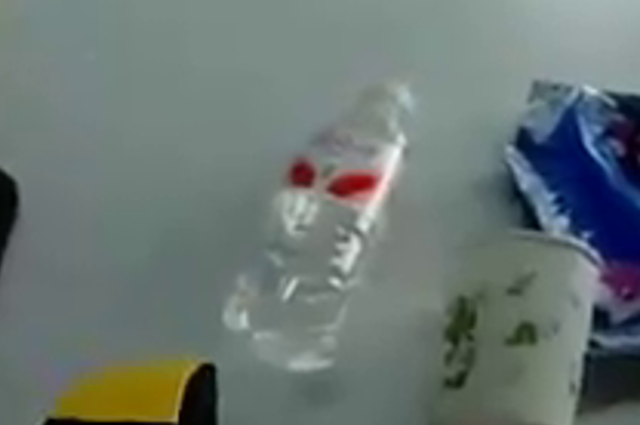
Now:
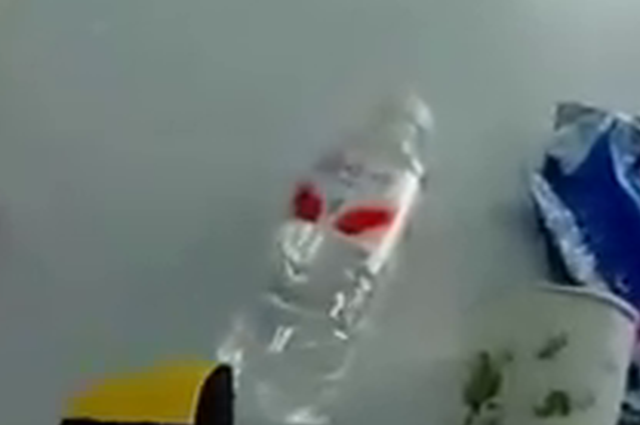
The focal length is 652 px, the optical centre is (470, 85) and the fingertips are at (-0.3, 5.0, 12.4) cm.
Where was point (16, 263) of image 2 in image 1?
[41, 245]
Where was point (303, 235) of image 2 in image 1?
[299, 202]
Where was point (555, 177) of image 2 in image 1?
[527, 146]
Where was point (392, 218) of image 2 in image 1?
[377, 182]
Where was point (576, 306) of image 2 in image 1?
[543, 250]
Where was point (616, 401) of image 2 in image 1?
[583, 334]
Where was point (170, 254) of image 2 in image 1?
[179, 226]
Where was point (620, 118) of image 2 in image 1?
[586, 92]
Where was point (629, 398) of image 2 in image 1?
[597, 336]
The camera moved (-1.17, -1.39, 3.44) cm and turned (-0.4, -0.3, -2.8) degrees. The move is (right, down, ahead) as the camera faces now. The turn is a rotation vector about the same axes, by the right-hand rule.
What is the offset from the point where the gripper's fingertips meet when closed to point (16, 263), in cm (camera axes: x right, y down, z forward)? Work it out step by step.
In image 1: (41, 245)
Lens distortion: too large to triangulate
Depth ≈ 23.9 cm
Right of the camera ≈ -20.9 cm
Down from the camera ≈ 8.2 cm
Offset = (right, down, depth) − fingertips = (-20.9, 8.2, 23.9) − (-0.3, 5.0, 12.4) = (-20.6, 3.2, 11.5) cm
Would closing now pinch that exact spot? no
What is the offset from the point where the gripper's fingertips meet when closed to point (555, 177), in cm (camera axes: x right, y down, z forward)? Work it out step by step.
In image 1: (527, 146)
Lens distortion: small
With the camera's turn undone = (527, 146) rotated by (0.4, 0.3, 2.8) degrees = (527, 144)
Disparity in y = 144 − 177 = -33 px
Pixels from centre = 144 − 85 = 59 px
Depth = (focal length × move down − pixels from centre × move ahead) ÷ disparity = (652 × (-1.39) − 59 × 3.44) ÷ (-33) = (-906.28 − 202.96) ÷ (-33) = -1109.24 ÷ (-33) = 33.6 cm
Right of the camera = (x − centre x) × depth ÷ focal length = (555 − 470) × 33.6 ÷ 652 = 4.4 cm
Down from the camera = (y − centre y) × depth ÷ focal length = (177 − 85) × 33.6 ÷ 652 = 4.7 cm
Offset = (right, down, depth) − fingertips = (4.4, 4.7, 33.6) − (-0.3, 5.0, 12.4) = (4.7, -0.3, 21.2) cm
Would closing now pinch that exact spot? no
